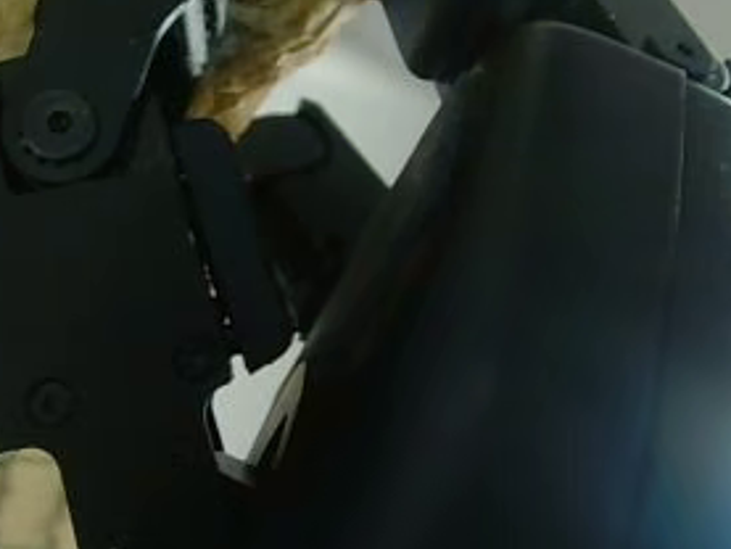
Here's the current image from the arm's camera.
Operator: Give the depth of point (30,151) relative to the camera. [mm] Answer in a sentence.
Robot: Point (30,151) has a depth from the camera of 72 millimeters.
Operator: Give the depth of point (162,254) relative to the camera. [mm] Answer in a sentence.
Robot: Point (162,254) has a depth from the camera of 74 millimeters.
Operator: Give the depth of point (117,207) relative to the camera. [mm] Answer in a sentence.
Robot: Point (117,207) has a depth from the camera of 74 millimeters.
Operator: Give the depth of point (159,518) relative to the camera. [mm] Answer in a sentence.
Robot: Point (159,518) has a depth from the camera of 72 millimeters.
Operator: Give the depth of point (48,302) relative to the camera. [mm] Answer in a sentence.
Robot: Point (48,302) has a depth from the camera of 72 millimeters.
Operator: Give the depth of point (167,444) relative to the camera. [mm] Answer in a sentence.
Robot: Point (167,444) has a depth from the camera of 73 millimeters.
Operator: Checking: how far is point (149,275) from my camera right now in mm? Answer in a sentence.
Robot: Point (149,275) has a depth from the camera of 74 millimeters.
